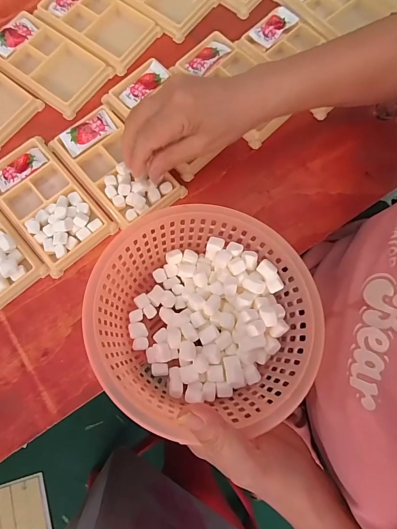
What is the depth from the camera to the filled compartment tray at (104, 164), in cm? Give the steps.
Edges: (74, 124), (158, 209)
Actual size parallel to the image plane ~ 12.5 cm
Apparent size = sqrt((158 - 74)**2 + (209 - 124)**2) = 120 px
Focal length ~ 310 px
Depth = focal length * actual size / apparent size = 310 * 12.5 / 120 = 32.3 cm
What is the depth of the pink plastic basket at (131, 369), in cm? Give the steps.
Edges: (82, 323), (324, 323)
Actual size parallel to the image plane ~ 19.9 cm
Apparent size = 324 - 82 = 242 px
Depth = focal length * actual size / apparent size = 310 * 19.9 / 242 = 25.5 cm
